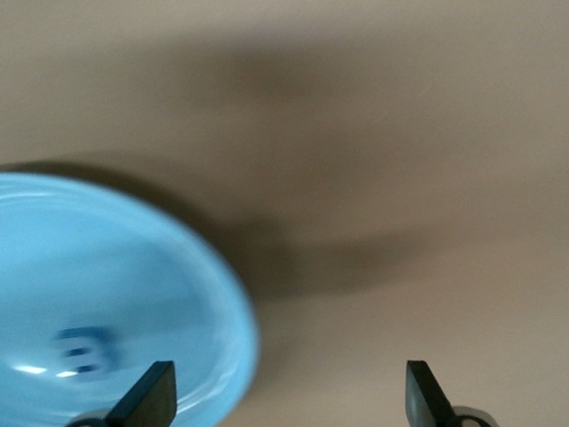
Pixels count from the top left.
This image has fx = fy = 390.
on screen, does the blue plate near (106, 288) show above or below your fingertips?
Above

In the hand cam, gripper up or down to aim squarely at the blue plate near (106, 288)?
Up

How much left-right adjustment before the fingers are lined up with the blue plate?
Left by 102 millimetres

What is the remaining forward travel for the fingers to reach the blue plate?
44 millimetres

